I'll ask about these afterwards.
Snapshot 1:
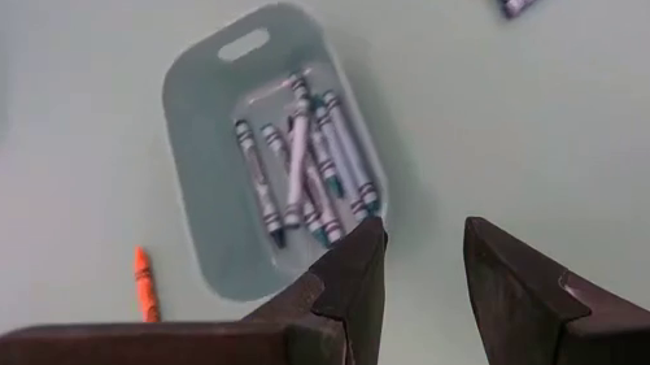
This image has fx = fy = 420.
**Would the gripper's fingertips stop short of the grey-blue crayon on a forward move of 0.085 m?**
Yes

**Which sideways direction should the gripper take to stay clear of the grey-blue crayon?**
Right

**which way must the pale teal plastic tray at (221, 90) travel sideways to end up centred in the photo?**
Right

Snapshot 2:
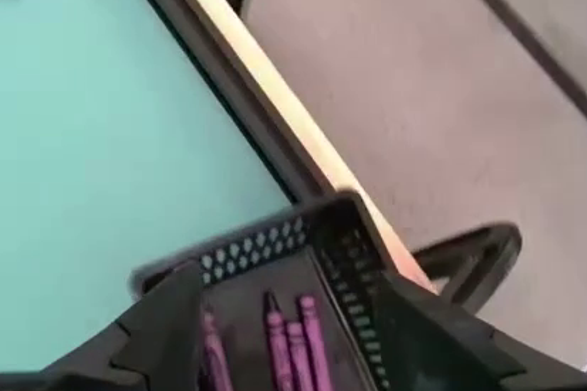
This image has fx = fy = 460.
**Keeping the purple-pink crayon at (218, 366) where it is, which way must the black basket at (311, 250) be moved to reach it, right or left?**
Left

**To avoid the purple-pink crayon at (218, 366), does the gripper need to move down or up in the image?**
Up

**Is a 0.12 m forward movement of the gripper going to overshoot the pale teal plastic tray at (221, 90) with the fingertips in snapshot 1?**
No

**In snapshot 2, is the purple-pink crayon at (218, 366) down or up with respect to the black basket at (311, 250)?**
Down

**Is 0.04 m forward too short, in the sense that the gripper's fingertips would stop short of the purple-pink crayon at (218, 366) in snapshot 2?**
Yes

